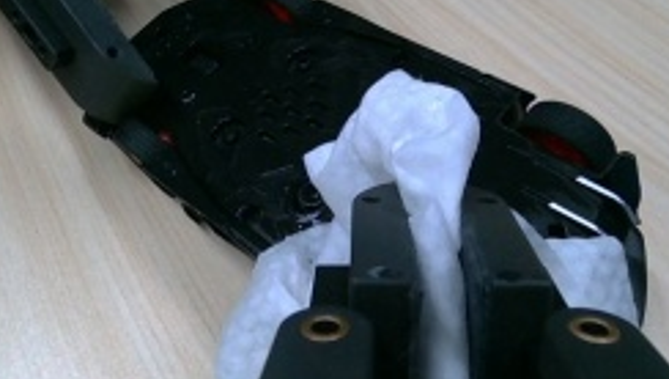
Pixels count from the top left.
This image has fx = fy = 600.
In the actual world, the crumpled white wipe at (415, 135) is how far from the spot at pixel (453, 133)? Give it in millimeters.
6 mm.
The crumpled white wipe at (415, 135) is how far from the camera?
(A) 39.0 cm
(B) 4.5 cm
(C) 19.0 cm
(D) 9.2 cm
D
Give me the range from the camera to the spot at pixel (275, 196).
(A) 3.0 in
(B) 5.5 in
B
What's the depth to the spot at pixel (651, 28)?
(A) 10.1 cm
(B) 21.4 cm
B
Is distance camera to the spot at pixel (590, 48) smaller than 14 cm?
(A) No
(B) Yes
A
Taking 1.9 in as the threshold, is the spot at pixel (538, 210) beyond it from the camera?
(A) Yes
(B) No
A
